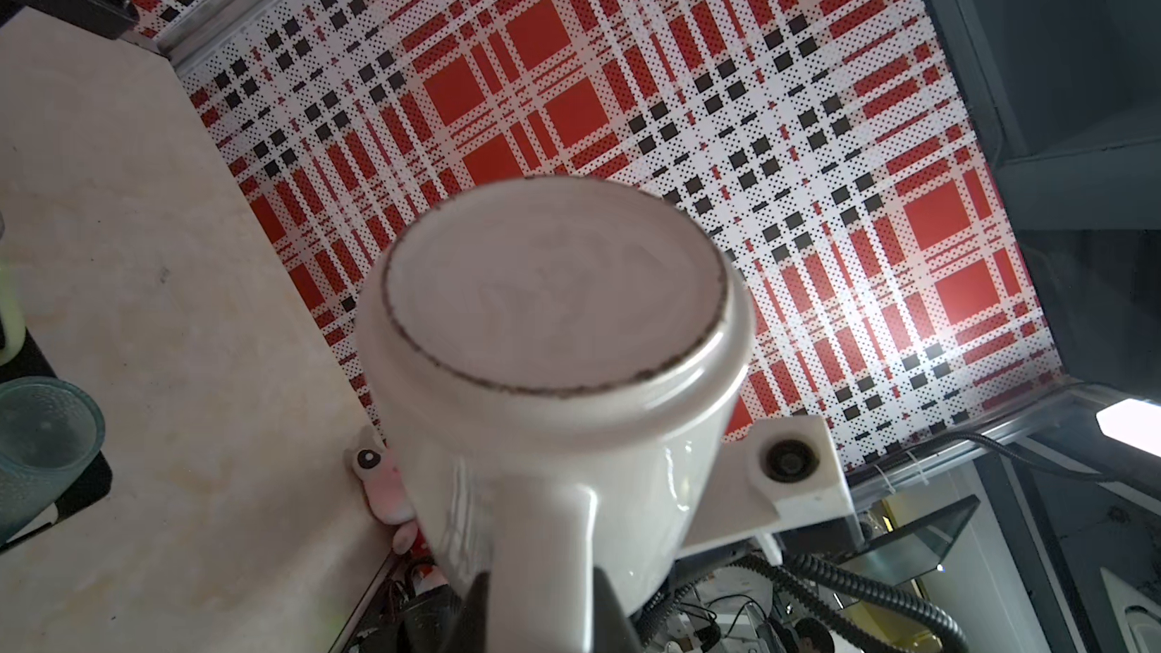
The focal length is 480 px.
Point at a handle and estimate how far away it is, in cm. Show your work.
Position in the image: (539, 607)
Opposite edges: (487, 613), (592, 617)
Apparent span = √((592 - 487)² + (617 - 613)²) = 105 px
Real span ≈ 1.5 cm
Distance from the camera = focal length × real span / apparent span = 480 × 1.5 / 105 = 6.9 cm
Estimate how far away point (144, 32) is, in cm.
66.4
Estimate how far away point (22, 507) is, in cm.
24.3
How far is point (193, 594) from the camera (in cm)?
38.9
